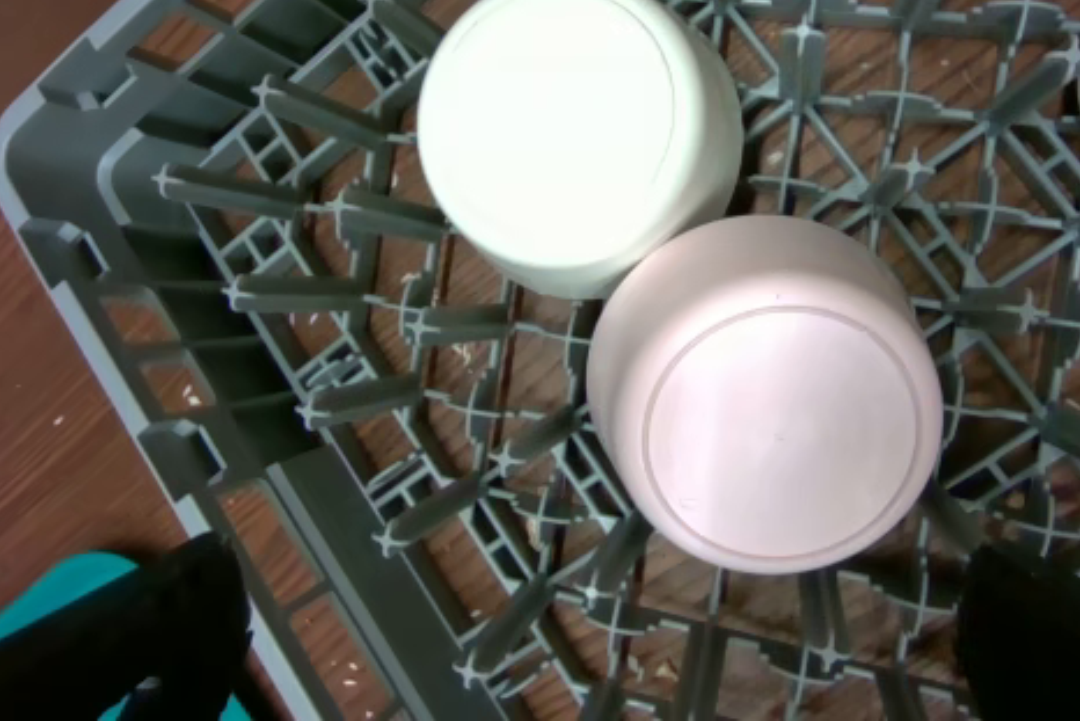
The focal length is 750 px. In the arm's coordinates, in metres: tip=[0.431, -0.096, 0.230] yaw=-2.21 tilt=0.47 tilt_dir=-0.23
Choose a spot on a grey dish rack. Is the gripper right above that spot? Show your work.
Grey dish rack: pixel (214, 191)
Spot straight below the gripper: (690, 420)
Error right in the picture ≈ -0.190 m
Error up in the picture ≈ 0.078 m
Picture right, in the arm's axes = (cos(yaw), sin(yaw)) = (cos(-2.21), sin(-2.21)) = (-0.597, -0.803)
Picture up, in the arm's axes = (-sin(yaw), cos(yaw)) = (0.803, -0.597)
Move = error right × picture right + error up × picture up = -0.190 × (-0.597, -0.803) + 0.078 × (0.803, -0.597) = (0.176, 0.106) m
Goal = tip + move = (0.431, -0.096) + (0.176, 0.106) = (0.607, 0.010) m
Length of the move = √(0.176² + 0.106²) = 0.205 m
Lined up (within 0.02 m)? 0.205 ≥ 0.02, so no
